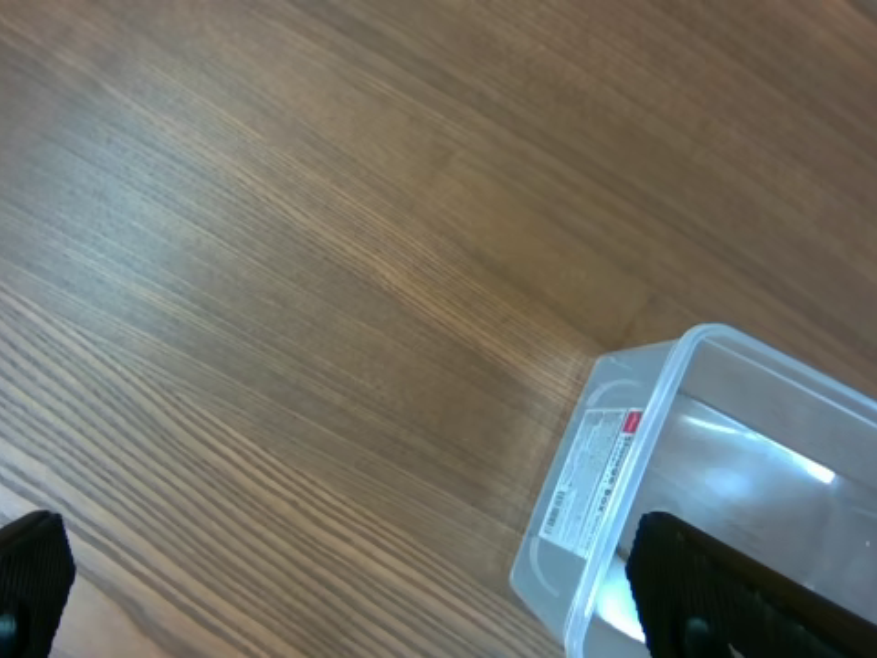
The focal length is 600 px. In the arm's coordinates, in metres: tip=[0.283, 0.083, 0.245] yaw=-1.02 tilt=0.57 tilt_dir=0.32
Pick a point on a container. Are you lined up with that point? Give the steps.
Container: at (722, 437)
Where the gripper would land: (289, 431)
Offset right in the picture: about 0.286 m
Offset up in the picture: about -0.006 m
Picture right, in the arm's axes = (cos(yaw), sin(yaw)) = (cos(-1.02), sin(-1.02)) = (0.523, -0.852)
Picture up, in the arm's axes = (-sin(yaw), cos(yaw)) = (0.852, 0.523)
Move = offset right * picture right + offset up * picture up = 0.286 * (0.523, -0.852) + (-0.006) * (0.852, 0.523) = (0.144, -0.247) m
Target = tip + move = (0.283, 0.083) + (0.144, -0.247) = (0.427, -0.164) m
Length of the move = sqrt(0.144^2 + (-0.247)^2) = 0.286 m
Lined up (within 0.02 m)? 0.286 >= 0.02, so no
